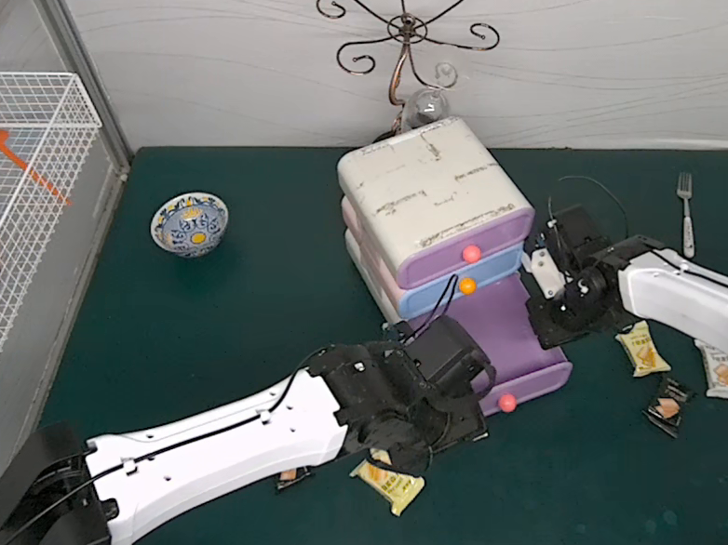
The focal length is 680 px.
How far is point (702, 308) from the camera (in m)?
0.601
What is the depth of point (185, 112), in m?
1.176
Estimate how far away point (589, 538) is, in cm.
82.4
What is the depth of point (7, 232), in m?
0.635
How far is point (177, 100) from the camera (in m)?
1.166
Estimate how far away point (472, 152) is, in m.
0.931
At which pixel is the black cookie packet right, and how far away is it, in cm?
(666, 411), 90.9 cm
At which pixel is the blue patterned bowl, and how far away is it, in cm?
(188, 224), 110.3 cm
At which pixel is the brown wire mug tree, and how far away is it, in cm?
(412, 35), 94.3 cm
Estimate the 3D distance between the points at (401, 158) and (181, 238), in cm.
42.0
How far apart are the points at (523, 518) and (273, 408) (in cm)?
46.7
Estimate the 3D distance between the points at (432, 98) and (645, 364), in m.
0.478
